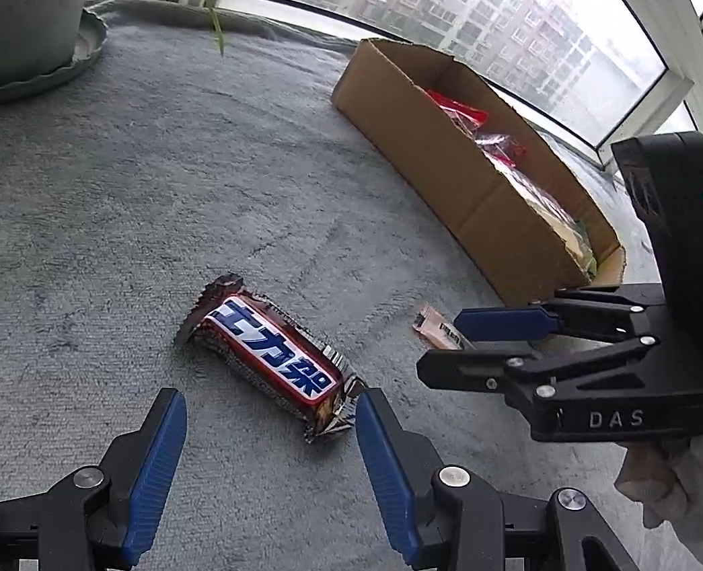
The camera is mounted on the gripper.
Estimate how far from the lens the spot at (445, 257) is. I need it in inches.
=> 10.5
The spot at (276, 517) vs the spot at (397, 234), which is nearer the lens?
=> spot at (276, 517)
Who is nearer to the camera, the spot at (46, 194) or the spot at (537, 44)?
=> spot at (46, 194)
Pick the nearer of the spot at (349, 347) and the spot at (599, 396).
=> spot at (599, 396)
Determine the distance from the spot at (445, 257) to the spot at (46, 194). I need it in inches.
=> 9.2
